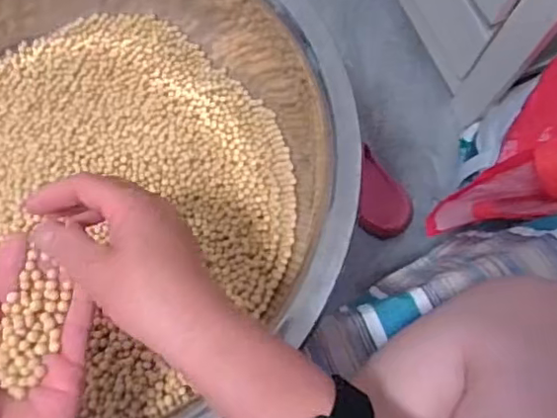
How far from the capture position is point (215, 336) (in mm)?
297

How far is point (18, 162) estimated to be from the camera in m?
0.52

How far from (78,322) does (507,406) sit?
23.8cm

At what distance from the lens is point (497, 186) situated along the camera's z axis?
0.64 metres

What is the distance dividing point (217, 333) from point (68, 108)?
0.35 metres

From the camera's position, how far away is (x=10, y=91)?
22.42 inches

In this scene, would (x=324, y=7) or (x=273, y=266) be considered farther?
(x=324, y=7)

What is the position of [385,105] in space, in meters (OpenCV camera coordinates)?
(0.194, -0.191, 1.067)

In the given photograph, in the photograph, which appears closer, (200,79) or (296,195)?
(296,195)

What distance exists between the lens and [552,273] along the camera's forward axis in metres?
0.46

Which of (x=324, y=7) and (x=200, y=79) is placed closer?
(x=200, y=79)

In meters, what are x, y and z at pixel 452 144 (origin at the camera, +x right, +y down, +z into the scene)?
(0.301, -0.114, 1.028)

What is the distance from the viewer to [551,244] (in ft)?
1.57

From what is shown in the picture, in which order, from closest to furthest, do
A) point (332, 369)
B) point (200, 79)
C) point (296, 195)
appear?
point (332, 369) → point (296, 195) → point (200, 79)

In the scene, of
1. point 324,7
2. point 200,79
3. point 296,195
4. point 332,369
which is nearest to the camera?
point 332,369

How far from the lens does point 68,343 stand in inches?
13.55

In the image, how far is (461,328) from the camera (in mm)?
353

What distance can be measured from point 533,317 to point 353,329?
0.16 meters

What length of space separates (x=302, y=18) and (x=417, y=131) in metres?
0.62

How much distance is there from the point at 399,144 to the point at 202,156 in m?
0.56

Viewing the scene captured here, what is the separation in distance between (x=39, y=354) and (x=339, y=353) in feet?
0.71

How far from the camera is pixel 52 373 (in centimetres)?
33.9

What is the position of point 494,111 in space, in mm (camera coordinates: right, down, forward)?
(339, -157, 931)
